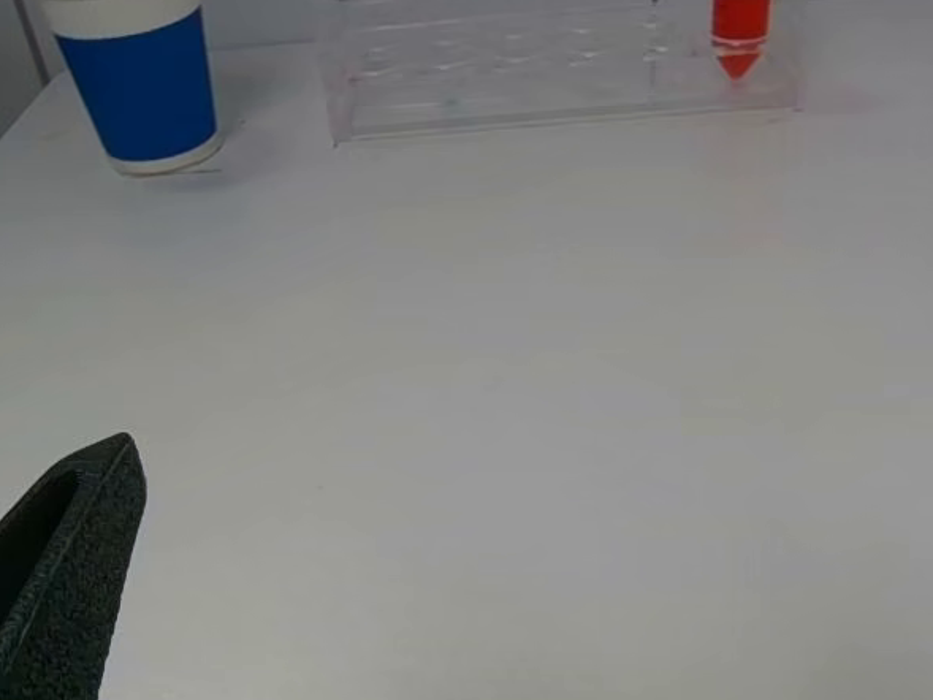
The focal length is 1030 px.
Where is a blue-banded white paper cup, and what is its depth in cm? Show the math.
Position in the image: (130, 21)
Opposite edges: (76, 80), (203, 40)
Span in the image = √((203 − 76)² + (80 − 40)²) = 133 px
Real span ≈ 6.5 cm
Distance from the camera = focal length × real span ÷ span in the image = 1030 × 6.5 ÷ 133 = 50.3 cm
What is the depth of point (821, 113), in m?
0.525
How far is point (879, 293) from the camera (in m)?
0.388
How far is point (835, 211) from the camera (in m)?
0.442
